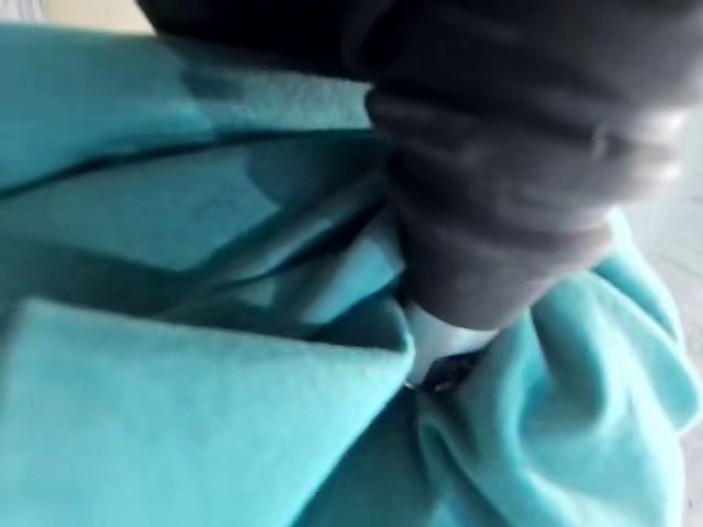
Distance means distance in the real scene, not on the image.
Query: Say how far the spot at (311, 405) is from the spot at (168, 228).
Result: roughly 0.046 m
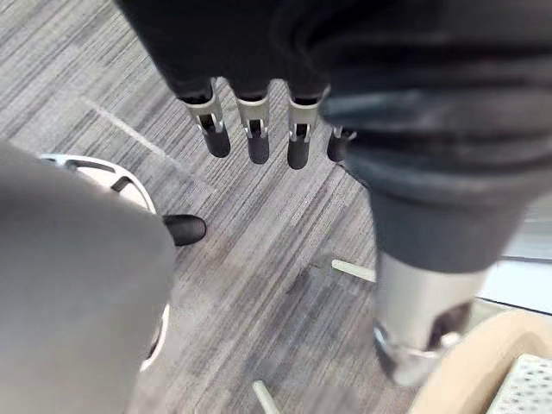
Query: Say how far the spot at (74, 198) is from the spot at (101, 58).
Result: roughly 0.568 m
